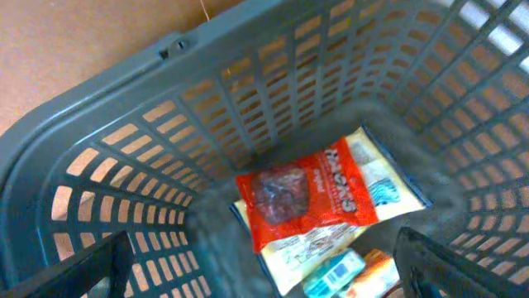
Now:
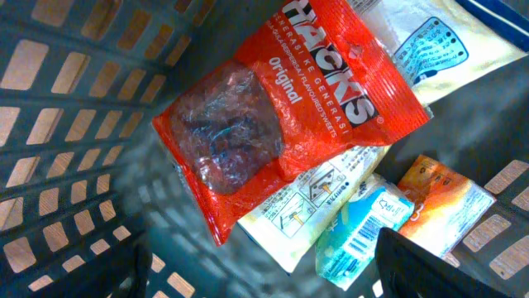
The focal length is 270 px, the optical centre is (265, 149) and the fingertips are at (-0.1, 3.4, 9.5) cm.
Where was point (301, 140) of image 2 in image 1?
[317, 211]
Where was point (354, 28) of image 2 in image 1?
[354, 170]
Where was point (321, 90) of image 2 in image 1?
[333, 190]
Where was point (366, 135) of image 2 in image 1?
[349, 218]
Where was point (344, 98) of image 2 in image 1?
[342, 197]
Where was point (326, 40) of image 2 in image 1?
[341, 170]
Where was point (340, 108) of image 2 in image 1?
[340, 201]
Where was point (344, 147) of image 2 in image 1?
[337, 220]
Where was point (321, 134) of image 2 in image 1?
[328, 210]
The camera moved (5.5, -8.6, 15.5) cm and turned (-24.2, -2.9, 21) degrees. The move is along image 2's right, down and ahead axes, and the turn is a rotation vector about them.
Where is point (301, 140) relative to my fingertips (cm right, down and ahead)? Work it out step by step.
Match in image 1: (317, 211)
Lens distortion: small
Corrected for the turn = (317, 211) rotated by (24.2, 2.9, -21) degrees = (330, 72)
Parallax in y = 72 - 140 = -68 px
Pixels from centre = 72 - 149 = -77 px
Depth = (focal length * move down - pixels from centre * move ahead) / parallax = (270 * (-8.6) - (-77) * 15.5) / (-68) = (-2322 - (-1193.5)) / (-68) = -1128.5 / (-68) = 16.6 cm
Right of the camera = (x - centre x) * depth / focal length = (301 - 265) * 16.6 / 270 = 2.2 cm
Down from the camera = (y - centre y) * depth / focal length = (140 - 149) * 16.6 / 270 = -0.6 cm
From the fingertips = (right, down, depth) - fingertips = (2.2, -0.6, 16.6) - (-0.1, 3.4, 9.5) = (2.3, -4.0, 7.1) cm
Between the fingers? no
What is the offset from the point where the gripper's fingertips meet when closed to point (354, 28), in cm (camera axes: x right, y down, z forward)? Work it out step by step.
Match in image 1: (354, 170)
Lens distortion: small, but the point shifts too little to triangulate reliably
Depth by eye ~ 15.3 cm
Right of the camera = (x - centre x) * depth / focal length = (354 - 265) * 15.3 / 270 = 5.0 cm
Down from the camera = (y - centre y) * depth / focal length = (28 - 149) * 15.3 / 270 = -6.9 cm
From the fingertips = (right, down, depth) - fingertips = (5.0, -6.9, 15.3) - (-0.1, 3.4, 9.5) = (5.1, -10.3, 5.8) cm
Between the fingers? no
